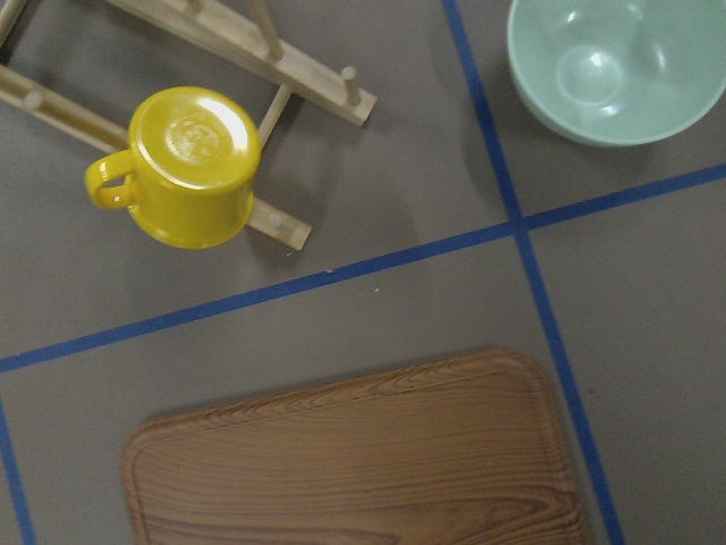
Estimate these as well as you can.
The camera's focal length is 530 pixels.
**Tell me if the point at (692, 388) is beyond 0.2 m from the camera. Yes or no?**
Yes

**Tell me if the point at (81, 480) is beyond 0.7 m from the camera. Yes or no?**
No

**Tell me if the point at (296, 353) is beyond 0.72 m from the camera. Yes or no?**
No

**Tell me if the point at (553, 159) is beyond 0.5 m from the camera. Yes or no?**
No

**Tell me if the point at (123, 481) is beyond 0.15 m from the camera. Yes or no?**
Yes

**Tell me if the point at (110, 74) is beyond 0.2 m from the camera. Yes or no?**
Yes

